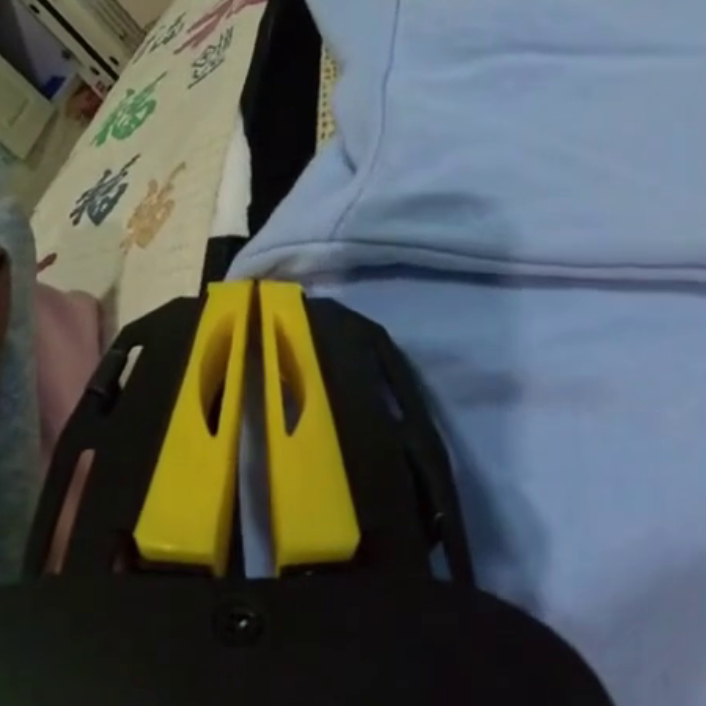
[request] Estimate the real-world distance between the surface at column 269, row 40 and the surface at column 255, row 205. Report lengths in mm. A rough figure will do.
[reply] 159 mm
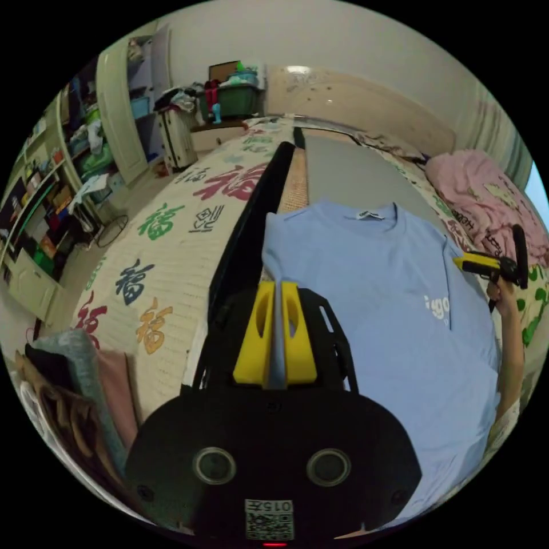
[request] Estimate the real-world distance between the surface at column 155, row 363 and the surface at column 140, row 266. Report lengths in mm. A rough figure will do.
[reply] 156 mm
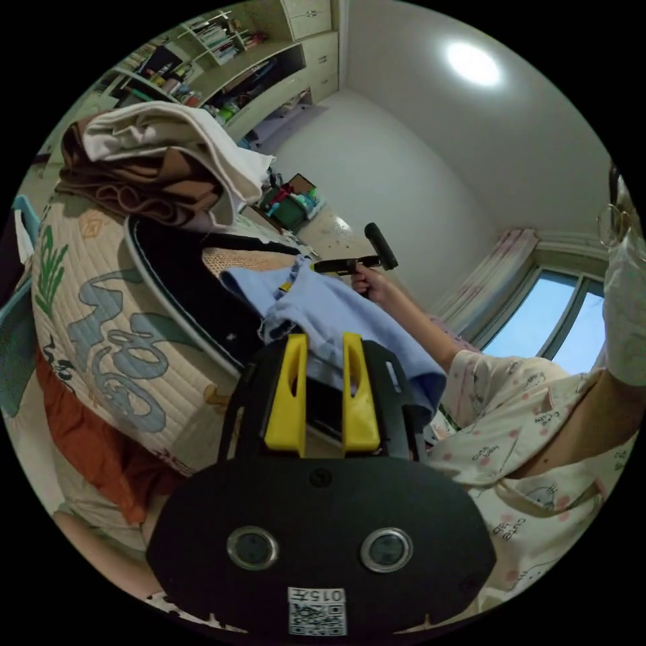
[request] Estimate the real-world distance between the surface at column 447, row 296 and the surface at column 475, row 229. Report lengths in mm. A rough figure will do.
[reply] 1051 mm
